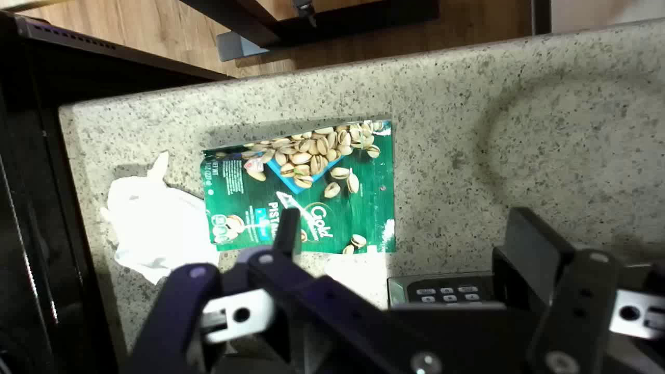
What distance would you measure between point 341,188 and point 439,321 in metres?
0.314

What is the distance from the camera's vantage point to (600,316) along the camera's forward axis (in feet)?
0.264

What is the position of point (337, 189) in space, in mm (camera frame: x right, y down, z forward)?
(3, 2, 401)

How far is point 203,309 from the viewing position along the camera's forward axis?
0.097m

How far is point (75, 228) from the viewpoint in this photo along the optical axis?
0.442m

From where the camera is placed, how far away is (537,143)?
38.9 cm

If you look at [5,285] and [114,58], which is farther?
[114,58]

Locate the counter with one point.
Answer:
(442,130)

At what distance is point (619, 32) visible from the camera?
36.5cm

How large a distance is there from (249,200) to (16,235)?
0.239 m

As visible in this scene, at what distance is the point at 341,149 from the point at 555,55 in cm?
22.9

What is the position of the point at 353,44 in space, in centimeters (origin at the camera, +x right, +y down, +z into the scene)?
(5.5, -43.2, 115.2)

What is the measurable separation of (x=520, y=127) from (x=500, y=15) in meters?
0.877

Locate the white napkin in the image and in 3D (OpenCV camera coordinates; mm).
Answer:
(160, 228), at (-204, 48, 446)

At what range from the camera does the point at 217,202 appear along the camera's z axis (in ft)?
1.241

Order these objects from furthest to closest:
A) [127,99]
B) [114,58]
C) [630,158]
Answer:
[114,58] > [127,99] > [630,158]

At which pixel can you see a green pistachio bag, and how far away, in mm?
[358,201], 410 mm

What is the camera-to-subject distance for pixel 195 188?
43.5 cm

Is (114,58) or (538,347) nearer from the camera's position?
(538,347)

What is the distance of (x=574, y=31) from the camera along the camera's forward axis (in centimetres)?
37.5
